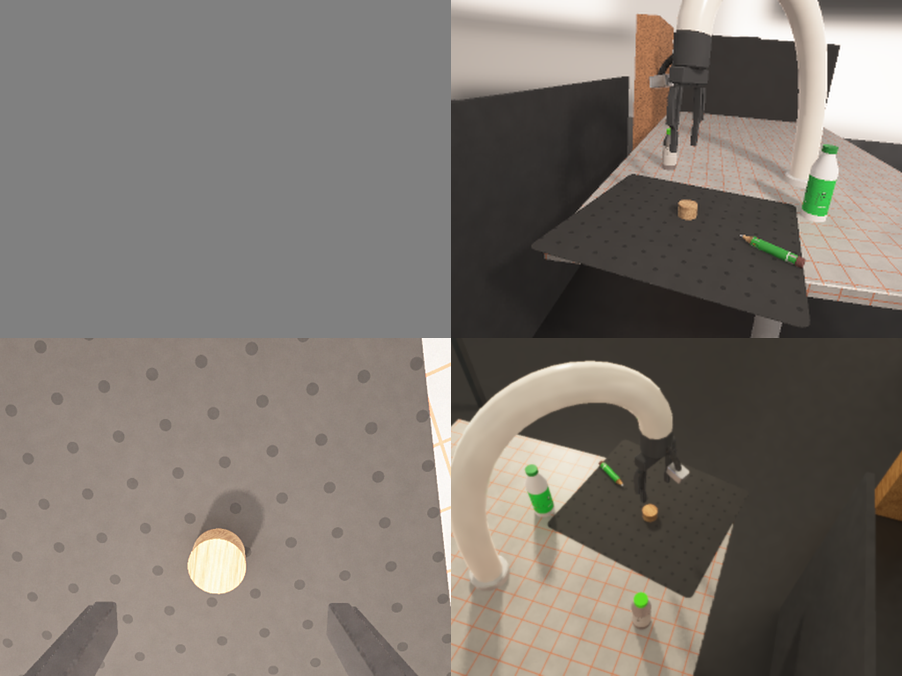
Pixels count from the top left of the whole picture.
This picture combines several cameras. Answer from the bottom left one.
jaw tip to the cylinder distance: 4.5 inches
